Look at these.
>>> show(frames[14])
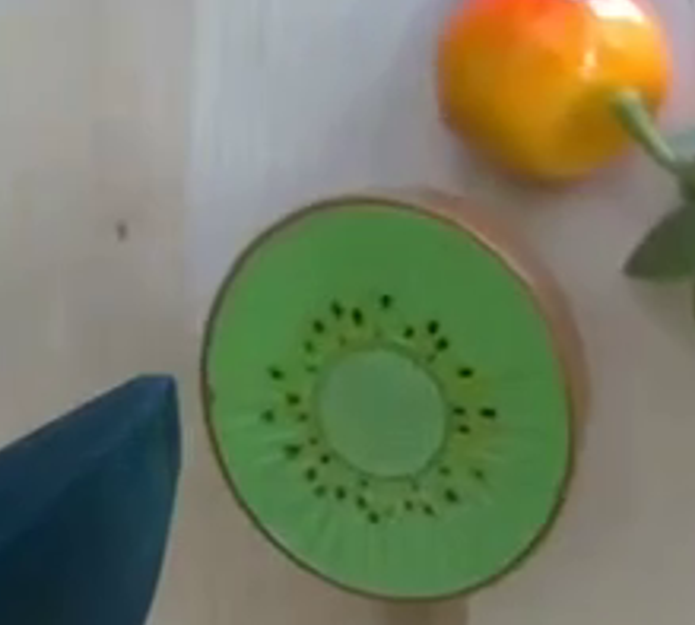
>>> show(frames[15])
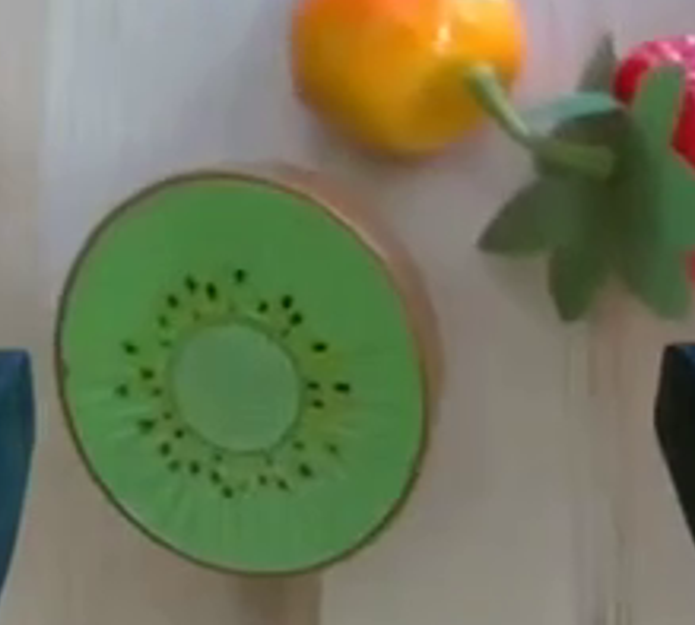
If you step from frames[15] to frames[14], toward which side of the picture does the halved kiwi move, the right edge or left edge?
right edge
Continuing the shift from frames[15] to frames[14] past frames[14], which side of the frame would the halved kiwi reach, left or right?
right
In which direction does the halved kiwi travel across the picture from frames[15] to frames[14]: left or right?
right
